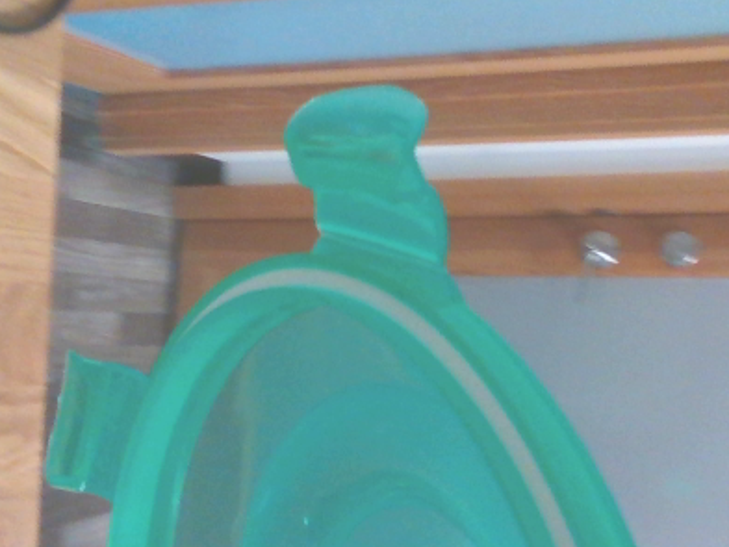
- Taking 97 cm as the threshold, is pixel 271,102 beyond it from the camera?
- yes
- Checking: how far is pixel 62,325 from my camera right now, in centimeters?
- approximately 208.7 cm
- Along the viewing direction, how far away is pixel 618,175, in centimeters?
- approximately 219.3 cm
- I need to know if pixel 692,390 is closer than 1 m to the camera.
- no
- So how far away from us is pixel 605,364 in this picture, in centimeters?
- approximately 218.9 cm
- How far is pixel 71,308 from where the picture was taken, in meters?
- approximately 2.114 m
